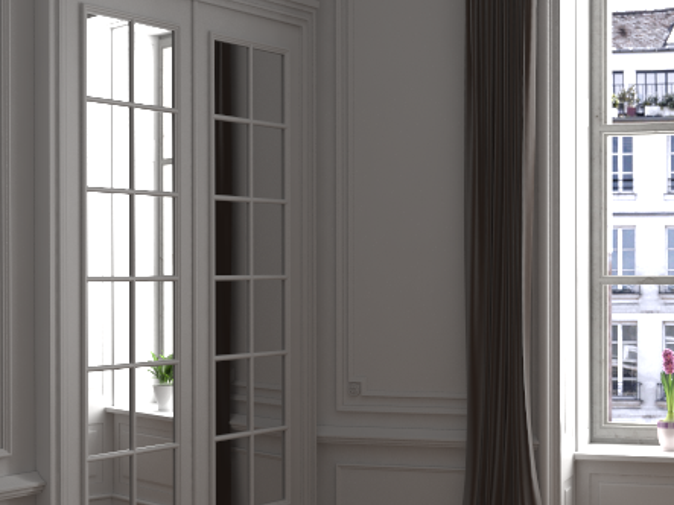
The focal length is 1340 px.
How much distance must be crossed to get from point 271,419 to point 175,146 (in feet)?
4.25

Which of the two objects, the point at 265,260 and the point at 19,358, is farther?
the point at 265,260

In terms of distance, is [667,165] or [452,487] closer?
[452,487]

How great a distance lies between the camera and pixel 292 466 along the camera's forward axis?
6.03 m

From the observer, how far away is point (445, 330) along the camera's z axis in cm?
603

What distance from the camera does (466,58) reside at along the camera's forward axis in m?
5.92

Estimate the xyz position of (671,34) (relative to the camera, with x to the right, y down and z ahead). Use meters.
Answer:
(2.30, -1.50, 9.12)

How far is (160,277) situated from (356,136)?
130 centimetres

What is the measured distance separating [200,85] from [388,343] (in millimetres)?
1457

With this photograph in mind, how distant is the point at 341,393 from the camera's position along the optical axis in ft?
20.3

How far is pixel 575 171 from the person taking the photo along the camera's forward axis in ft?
20.3

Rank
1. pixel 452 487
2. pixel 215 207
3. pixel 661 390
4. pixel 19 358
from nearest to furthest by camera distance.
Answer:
pixel 19 358 → pixel 215 207 → pixel 452 487 → pixel 661 390

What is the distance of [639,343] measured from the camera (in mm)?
9141

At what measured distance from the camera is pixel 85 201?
5.05 meters

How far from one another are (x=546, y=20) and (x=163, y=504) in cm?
260

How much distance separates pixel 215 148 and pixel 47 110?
36.1 inches

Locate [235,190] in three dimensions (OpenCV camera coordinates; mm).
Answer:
(-425, -259, 5736)

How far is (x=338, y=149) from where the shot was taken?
620 centimetres

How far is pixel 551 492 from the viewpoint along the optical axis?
5.82 metres

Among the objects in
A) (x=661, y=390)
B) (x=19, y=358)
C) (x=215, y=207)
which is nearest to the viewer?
(x=19, y=358)

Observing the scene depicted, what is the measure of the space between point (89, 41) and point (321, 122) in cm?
145

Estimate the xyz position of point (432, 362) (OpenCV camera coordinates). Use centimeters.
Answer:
(43, 50, 604)
